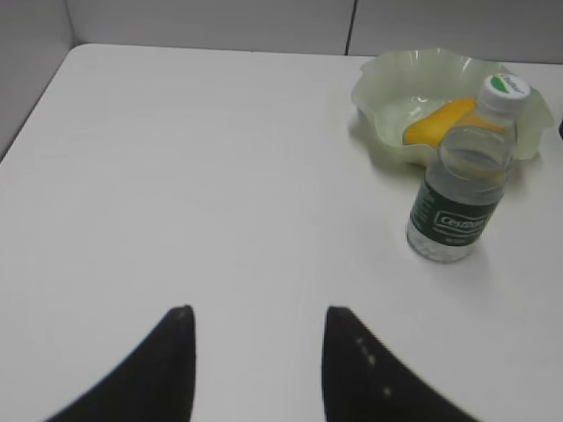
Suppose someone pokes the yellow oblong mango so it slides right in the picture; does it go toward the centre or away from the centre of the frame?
Away from the centre
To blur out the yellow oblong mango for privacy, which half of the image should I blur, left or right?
Right
